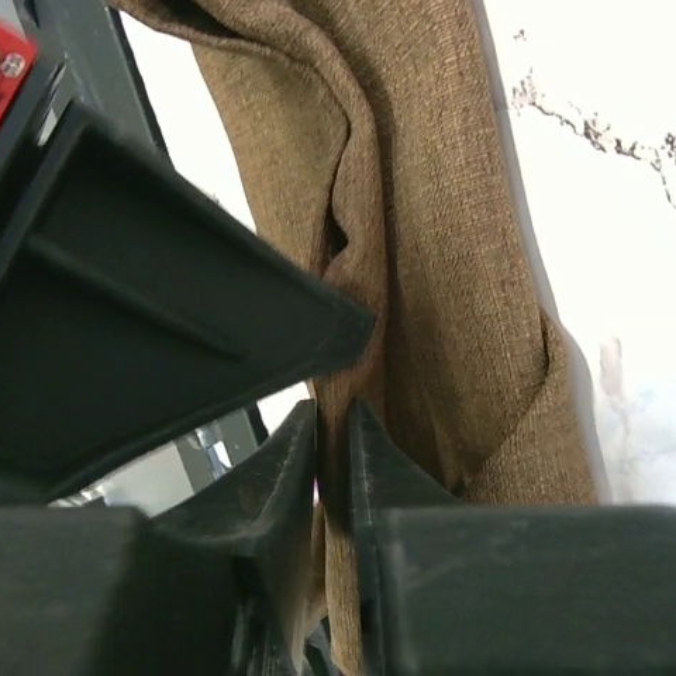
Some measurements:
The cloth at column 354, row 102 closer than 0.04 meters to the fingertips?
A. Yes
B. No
B
